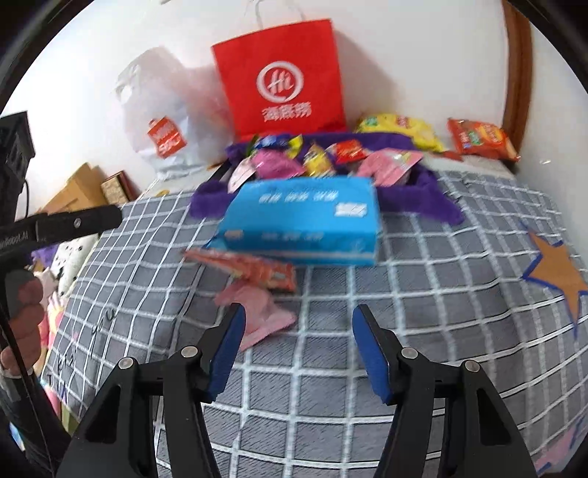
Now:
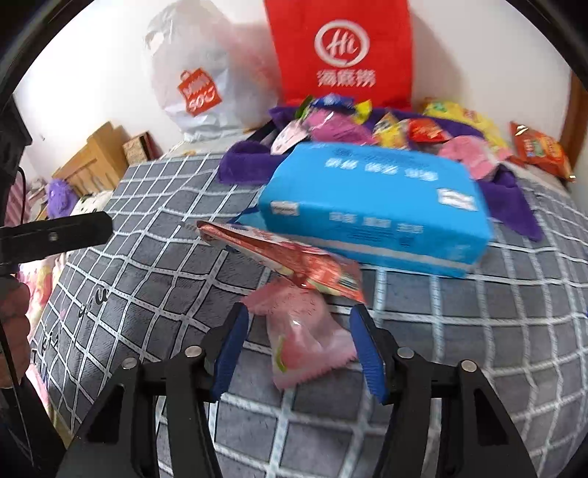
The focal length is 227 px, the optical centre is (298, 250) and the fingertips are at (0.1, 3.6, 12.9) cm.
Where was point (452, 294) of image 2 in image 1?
[366, 277]
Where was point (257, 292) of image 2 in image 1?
[224, 292]
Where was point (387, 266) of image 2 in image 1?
[313, 263]
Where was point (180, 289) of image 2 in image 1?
[172, 299]
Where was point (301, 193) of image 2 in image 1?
[243, 222]
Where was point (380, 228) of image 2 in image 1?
[294, 239]
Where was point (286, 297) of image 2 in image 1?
[241, 293]
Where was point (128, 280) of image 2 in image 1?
[131, 299]
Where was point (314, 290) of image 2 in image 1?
[260, 286]
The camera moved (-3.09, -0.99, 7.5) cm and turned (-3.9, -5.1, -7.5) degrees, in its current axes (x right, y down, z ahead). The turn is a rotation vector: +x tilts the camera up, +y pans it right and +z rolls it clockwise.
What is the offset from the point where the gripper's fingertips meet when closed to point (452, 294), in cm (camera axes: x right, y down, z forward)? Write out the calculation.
Match in image 1: (366, 277)
Lens distortion: too large to triangulate
Estimated depth ≈ 13.4 cm
Right of the camera ≈ 11.2 cm
Down from the camera ≈ 3.2 cm
From the fingertips = (right, down, depth) - fingertips = (11.2, 3.2, 13.4) - (0.1, 3.6, 12.9) = (11.1, -0.4, 0.5) cm
Between the fingers? no
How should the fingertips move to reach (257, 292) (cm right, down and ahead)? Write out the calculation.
Match in image 1: (224, 292)
Lens distortion: small
Corrected for the turn = (224, 292) rotated by (3.9, 5.1, 7.5) degrees = (243, 267)
Disparity in y = 267 - 292 = -25 px
Pixels from centre = 267 - 250 = 17 px
Depth = (focal length * move down - pixels from centre * move ahead) / disparity = (227 * (-0.99) - 17 * 7.5) / (-25) = (-224.73 - 127.5) / (-25) = -352.23 / (-25) = 14.1 cm
Right of the camera = (x - centre x) * depth / focal length = (257 - 298) * 14.1 / 227 = -2.5 cm
Down from the camera = (y - centre y) * depth / focal length = (292 - 250) * 14.1 / 227 = 2.6 cm
From the fingertips = (right, down, depth) - fingertips = (-2.5, 2.6, 14.1) - (0.1, 3.6, 12.9) = (-2.6, -1.0, 1.2) cm
Between the fingers? maybe
